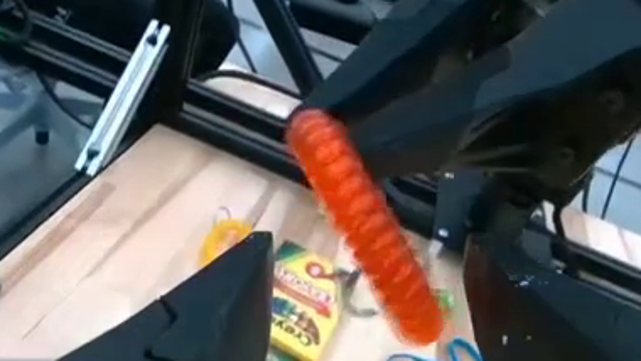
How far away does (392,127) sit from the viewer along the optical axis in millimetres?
120

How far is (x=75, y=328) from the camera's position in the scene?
0.359 m

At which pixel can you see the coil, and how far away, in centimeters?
(366,228), 10.2 centimeters

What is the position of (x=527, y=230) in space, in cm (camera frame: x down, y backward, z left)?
(5.1, -56.5, -21.3)

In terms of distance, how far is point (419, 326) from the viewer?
10.3cm

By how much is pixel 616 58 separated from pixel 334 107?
0.063 meters

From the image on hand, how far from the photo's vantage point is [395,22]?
0.131m

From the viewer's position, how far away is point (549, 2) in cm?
14.7

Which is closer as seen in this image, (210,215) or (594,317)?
(594,317)

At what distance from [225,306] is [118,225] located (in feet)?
1.295

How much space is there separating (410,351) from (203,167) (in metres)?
0.253

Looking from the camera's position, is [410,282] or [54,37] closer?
[410,282]

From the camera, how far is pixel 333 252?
1.621 feet

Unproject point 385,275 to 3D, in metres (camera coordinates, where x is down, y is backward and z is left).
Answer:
(0.017, -0.101, -0.012)

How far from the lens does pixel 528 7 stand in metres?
0.148

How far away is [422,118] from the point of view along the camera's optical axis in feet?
0.396

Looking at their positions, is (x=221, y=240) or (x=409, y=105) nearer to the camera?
(x=409, y=105)

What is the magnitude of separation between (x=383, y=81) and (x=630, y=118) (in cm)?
5.8
